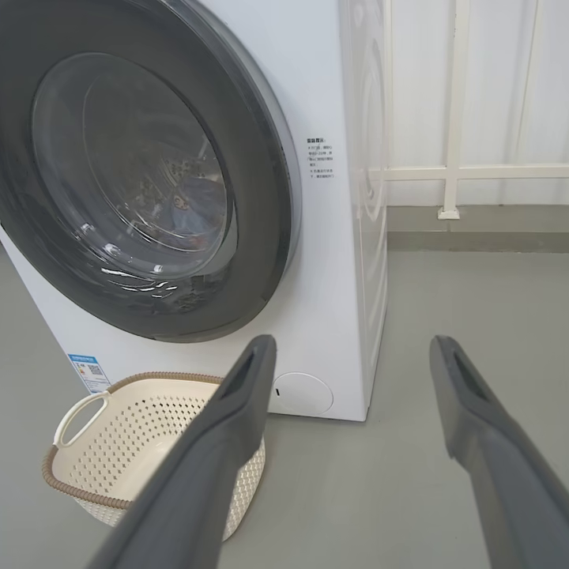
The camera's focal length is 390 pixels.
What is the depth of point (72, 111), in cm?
50.1
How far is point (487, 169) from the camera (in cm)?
114.8
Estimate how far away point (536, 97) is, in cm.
106.1
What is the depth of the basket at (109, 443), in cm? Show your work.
Physical size: about 20.9 cm
Endpoints: (71, 495), (163, 372)
Size in pixels = sqrt((163 - 71)^2 + (495 - 372)^2) = 154 px
Distance = focal length * physical size / size in pixels = 390 * 20.9 / 154 = 52.9 cm
